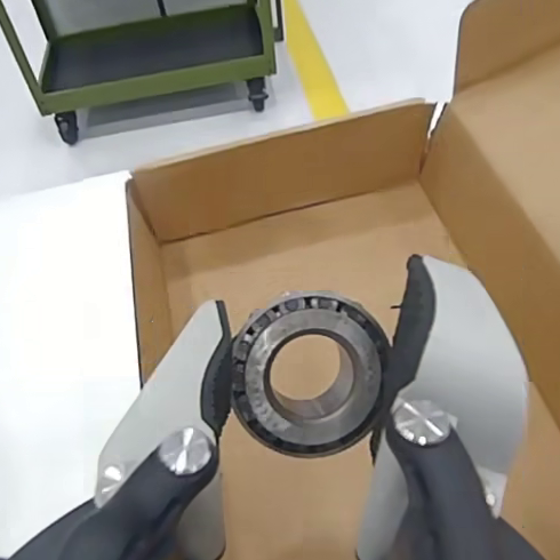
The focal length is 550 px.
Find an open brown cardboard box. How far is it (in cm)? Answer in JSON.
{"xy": [282, 168], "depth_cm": 37.3}
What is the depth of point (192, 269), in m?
0.380
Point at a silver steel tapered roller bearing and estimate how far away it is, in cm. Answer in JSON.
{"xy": [310, 414], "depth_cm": 12.3}
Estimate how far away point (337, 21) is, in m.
1.626
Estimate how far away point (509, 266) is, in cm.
30.7
